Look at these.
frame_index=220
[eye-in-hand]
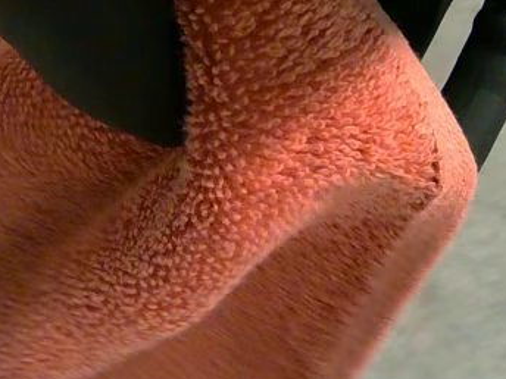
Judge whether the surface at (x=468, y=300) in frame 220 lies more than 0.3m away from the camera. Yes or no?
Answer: yes
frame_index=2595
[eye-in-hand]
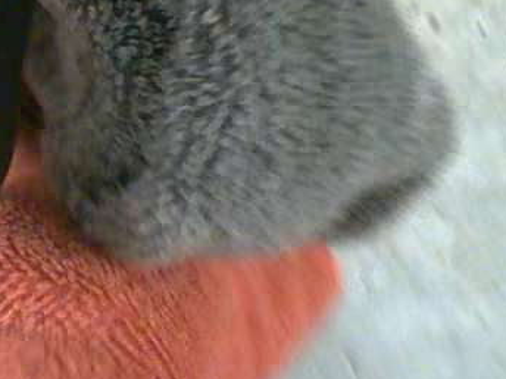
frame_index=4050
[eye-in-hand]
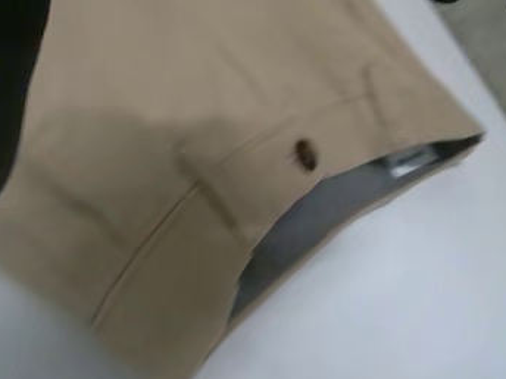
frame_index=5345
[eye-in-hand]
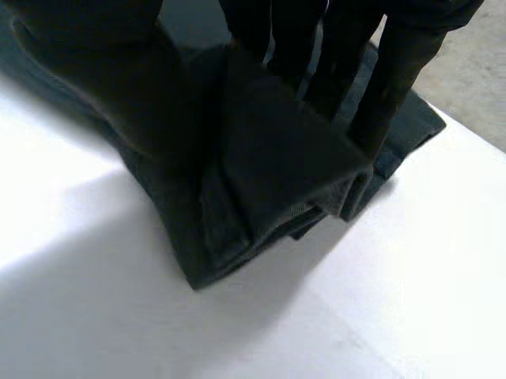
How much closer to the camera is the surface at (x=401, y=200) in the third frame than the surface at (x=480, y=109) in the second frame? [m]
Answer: 0.125
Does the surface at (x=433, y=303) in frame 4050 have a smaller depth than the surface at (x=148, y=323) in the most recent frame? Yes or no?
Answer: no
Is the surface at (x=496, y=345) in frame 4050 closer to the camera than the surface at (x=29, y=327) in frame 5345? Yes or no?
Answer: no
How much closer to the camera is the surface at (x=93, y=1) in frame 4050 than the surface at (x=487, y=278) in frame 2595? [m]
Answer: 0.251
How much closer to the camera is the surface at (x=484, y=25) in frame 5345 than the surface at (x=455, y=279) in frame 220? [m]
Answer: 0.225
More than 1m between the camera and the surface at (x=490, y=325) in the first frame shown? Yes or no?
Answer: no
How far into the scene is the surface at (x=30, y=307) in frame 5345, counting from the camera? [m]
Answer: 0.180
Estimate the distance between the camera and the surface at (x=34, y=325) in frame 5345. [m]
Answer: 0.176
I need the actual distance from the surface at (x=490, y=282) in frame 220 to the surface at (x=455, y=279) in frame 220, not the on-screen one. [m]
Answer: 0.040
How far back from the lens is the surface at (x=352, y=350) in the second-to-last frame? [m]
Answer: 0.286
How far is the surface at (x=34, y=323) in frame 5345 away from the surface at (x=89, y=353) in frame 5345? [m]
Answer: 0.036
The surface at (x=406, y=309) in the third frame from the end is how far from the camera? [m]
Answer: 0.552
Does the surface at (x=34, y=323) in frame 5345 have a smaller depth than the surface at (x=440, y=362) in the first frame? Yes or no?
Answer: yes
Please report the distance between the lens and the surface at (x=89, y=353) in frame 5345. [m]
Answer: 0.177
